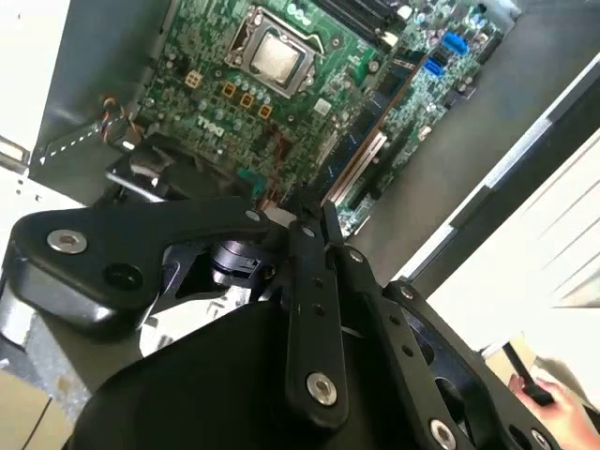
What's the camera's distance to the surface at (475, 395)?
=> approximately 8.7 centimeters
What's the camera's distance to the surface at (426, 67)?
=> approximately 32.0 centimeters
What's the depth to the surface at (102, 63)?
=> approximately 24.6 centimeters
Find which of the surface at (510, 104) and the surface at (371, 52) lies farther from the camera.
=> the surface at (371, 52)
